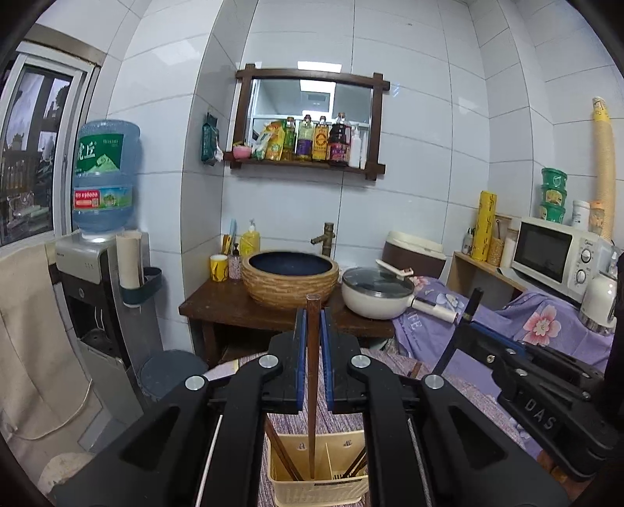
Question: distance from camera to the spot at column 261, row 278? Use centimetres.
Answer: Around 80.7 centimetres

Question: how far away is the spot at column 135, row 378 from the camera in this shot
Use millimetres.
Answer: Around 658 millimetres

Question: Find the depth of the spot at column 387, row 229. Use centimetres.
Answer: Around 120.0 centimetres

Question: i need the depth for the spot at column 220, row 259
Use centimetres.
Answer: Around 104.9 centimetres

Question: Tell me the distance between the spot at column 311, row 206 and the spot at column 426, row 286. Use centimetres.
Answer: Around 65.4 centimetres

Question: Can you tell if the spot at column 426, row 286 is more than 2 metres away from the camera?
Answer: No

